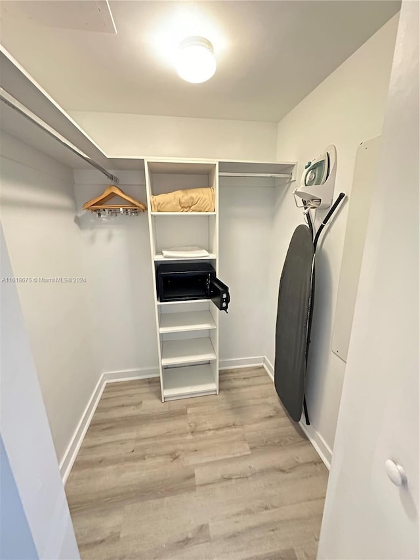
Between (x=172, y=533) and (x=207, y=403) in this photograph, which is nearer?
(x=172, y=533)

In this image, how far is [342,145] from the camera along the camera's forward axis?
4.44 feet

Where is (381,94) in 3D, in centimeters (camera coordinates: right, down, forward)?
(81, -88, 109)

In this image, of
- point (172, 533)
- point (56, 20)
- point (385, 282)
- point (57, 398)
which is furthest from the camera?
point (57, 398)

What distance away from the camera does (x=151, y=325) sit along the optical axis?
2.39 metres

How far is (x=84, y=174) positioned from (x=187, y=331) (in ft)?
5.35

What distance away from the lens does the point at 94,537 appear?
4.02ft

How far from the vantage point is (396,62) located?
1.87 ft

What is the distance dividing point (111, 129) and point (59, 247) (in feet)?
3.44

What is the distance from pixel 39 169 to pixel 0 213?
491 millimetres

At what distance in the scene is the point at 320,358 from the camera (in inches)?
64.6

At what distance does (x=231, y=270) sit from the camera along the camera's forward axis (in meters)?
2.36

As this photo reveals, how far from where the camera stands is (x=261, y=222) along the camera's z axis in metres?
2.29

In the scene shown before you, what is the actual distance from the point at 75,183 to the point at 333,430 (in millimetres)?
2698

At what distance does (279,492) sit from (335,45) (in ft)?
8.27

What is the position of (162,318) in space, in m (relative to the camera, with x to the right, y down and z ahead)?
(-0.47, 0.37, 2.26)

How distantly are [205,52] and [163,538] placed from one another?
2.46 m

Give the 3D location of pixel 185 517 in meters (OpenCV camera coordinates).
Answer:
(-0.14, 1.35, 1.31)

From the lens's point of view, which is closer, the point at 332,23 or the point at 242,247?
the point at 332,23

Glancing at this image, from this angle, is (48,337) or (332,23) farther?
(48,337)

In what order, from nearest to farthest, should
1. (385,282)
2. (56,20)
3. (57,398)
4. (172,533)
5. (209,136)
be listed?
(385,282) → (56,20) → (172,533) → (57,398) → (209,136)

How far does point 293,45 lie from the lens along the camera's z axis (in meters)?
1.16

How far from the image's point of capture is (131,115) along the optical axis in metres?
1.88
